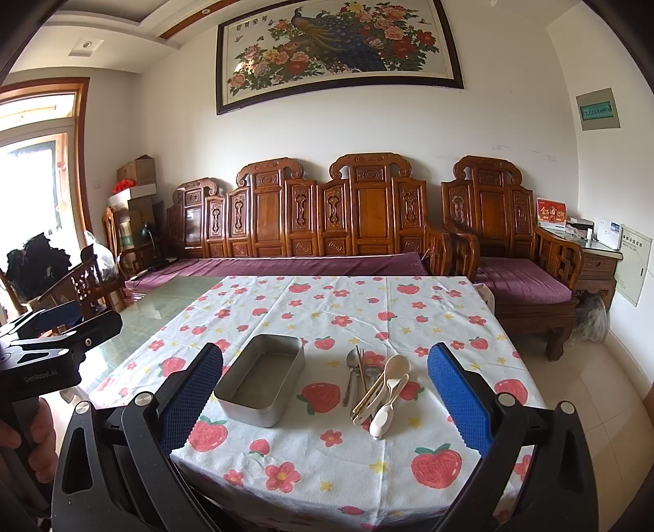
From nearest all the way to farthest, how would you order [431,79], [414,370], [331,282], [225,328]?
[414,370] < [225,328] < [331,282] < [431,79]

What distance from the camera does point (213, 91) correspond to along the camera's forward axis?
148.2 cm

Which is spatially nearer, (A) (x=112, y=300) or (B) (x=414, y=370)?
(B) (x=414, y=370)

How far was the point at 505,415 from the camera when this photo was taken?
5.6 cm

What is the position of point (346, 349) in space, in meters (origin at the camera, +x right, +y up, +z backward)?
(0.047, -0.169, -0.564)

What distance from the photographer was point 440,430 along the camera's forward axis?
32.6 cm

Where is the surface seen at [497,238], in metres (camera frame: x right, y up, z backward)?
(1.098, 0.240, -1.330)

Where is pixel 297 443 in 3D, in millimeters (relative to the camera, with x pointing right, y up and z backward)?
(-45, -268, -338)

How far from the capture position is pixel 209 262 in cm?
169.7

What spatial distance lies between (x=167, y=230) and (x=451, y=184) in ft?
7.436

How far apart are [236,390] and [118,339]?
541 millimetres

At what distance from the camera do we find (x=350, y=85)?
1303 mm

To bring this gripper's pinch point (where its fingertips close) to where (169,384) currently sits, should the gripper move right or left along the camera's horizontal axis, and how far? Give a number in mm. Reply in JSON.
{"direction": "left", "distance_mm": 61}

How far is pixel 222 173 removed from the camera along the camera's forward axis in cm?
173.2

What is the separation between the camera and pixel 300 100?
1422mm

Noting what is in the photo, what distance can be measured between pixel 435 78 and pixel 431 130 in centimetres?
39.9

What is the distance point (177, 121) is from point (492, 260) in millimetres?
2646

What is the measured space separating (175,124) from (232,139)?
27.59 inches

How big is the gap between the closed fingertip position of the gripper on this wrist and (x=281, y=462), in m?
0.311

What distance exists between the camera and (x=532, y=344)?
88.5cm

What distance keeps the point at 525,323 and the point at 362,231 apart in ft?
3.548

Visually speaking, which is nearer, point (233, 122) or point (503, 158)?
point (503, 158)

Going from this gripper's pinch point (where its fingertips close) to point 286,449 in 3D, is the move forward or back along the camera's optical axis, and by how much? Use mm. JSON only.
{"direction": "forward", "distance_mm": 198}

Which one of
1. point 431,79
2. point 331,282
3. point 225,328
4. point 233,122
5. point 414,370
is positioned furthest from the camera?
point 233,122

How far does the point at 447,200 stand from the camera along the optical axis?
139.7 centimetres

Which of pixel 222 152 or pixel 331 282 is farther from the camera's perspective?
pixel 222 152

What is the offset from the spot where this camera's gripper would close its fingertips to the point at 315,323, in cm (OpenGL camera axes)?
(-2.9, -9.3, -55.0)
